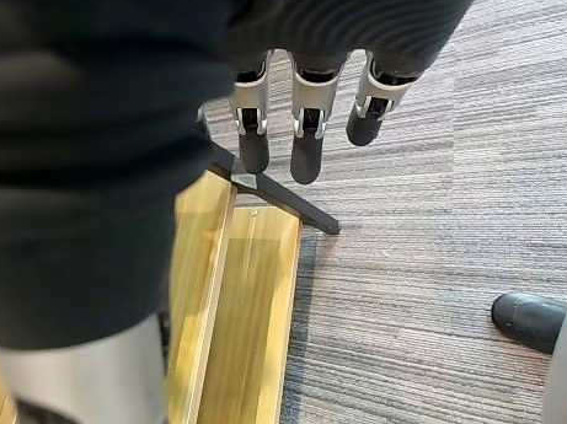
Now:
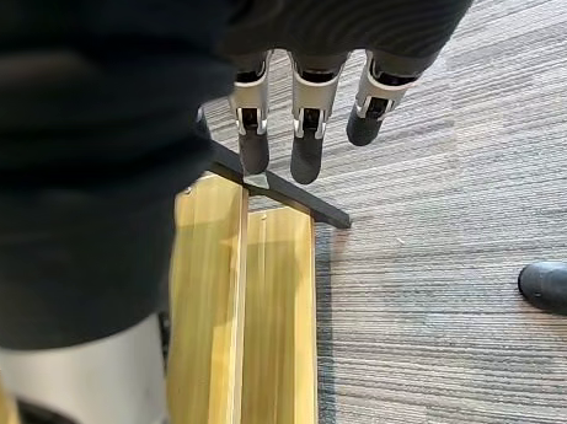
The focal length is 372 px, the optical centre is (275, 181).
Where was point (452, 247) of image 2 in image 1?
[433, 267]
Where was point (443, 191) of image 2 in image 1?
[433, 210]
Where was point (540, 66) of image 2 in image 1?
[545, 99]
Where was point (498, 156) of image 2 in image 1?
[491, 183]
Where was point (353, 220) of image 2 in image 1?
[342, 227]
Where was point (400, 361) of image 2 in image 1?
[368, 371]
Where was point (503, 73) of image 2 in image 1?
[508, 100]
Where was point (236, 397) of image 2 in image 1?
[199, 386]
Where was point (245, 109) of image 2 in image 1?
on the gripper
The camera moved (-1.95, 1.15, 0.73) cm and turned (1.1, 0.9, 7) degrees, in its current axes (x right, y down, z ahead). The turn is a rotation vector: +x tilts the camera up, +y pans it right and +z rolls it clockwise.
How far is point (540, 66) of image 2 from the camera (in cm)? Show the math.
Same point in image 1: (545, 99)
Lens distortion: small
Corrected for the turn = (545, 99) rotated by (-1.1, -0.9, -7) degrees = (524, 76)
Disparity in x = 524 - 540 = -16 px
Pixels from centre = 524 - 275 = 249 px
Depth = (focal length · move right - pixels from centre · move ahead) / disparity = (372 · (-1.95) - 249 · 0.73) / (-16) = (-725.4 - 181.77) / (-16) = -907.17 / (-16) = 56.7 cm
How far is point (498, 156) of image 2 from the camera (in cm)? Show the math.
Same point in image 1: (491, 183)
Lens distortion: small
Corrected for the turn = (491, 183) rotated by (-1.1, -0.9, -7) degrees = (482, 164)
Disparity in x = 482 - 498 = -16 px
Pixels from centre = 482 - 275 = 207 px
Depth = (focal length · move right - pixels from centre · move ahead) / disparity = (372 · (-1.95) - 207 · 0.73) / (-16) = (-725.4 - 151.11) / (-16) = -876.51 / (-16) = 54.8 cm
